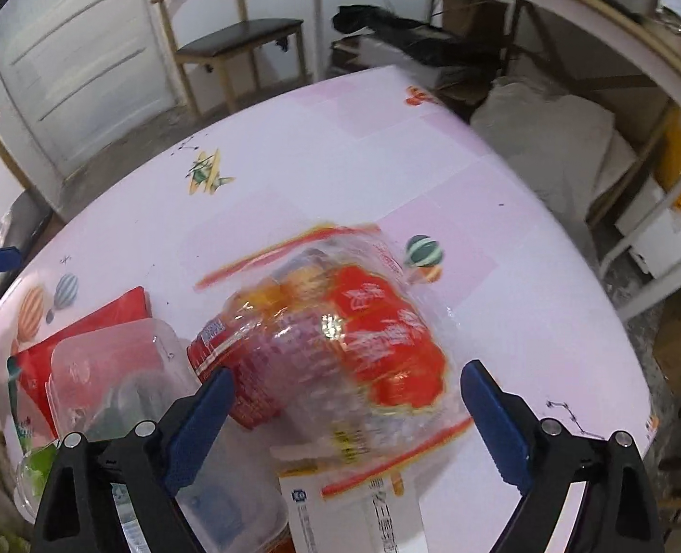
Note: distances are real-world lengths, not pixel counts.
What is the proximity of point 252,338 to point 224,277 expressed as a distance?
11.3 centimetres

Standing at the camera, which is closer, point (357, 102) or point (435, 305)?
point (435, 305)

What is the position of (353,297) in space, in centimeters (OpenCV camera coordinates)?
(0.6, 0.9, 13.3)

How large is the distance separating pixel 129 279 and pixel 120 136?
5.253ft

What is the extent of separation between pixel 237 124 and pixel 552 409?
448 millimetres

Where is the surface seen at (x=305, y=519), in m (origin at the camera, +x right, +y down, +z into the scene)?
(-0.019, 0.129, 0.119)

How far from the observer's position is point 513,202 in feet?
0.877

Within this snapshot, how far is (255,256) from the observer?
23.3 centimetres

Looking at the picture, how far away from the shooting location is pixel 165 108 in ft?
4.051

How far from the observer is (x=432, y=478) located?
15.3 cm

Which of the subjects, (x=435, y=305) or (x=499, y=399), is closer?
(x=499, y=399)

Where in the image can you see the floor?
(645,322)

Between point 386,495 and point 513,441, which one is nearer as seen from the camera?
point 513,441

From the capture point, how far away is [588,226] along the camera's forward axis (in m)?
0.808

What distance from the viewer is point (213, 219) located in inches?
9.93

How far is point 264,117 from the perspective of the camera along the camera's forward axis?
33.4 cm

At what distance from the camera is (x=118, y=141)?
116.5 centimetres

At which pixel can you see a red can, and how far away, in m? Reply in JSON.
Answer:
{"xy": [234, 354], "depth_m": 0.127}

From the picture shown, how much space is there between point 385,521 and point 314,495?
0.042 metres
